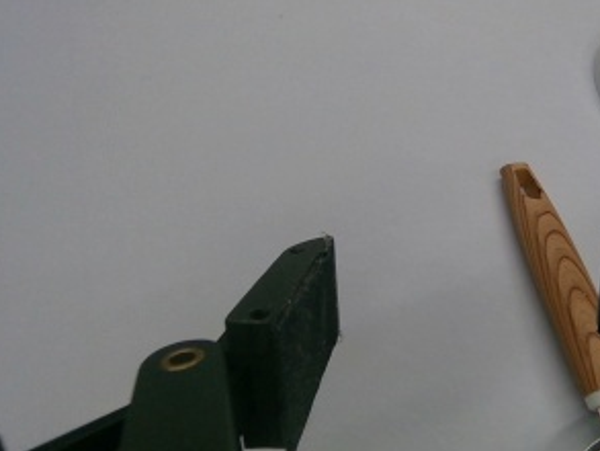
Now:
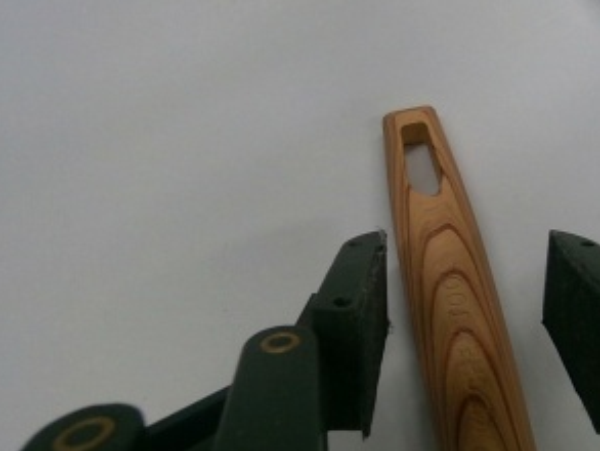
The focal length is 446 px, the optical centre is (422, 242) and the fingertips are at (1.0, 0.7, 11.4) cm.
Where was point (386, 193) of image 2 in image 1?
[507, 218]
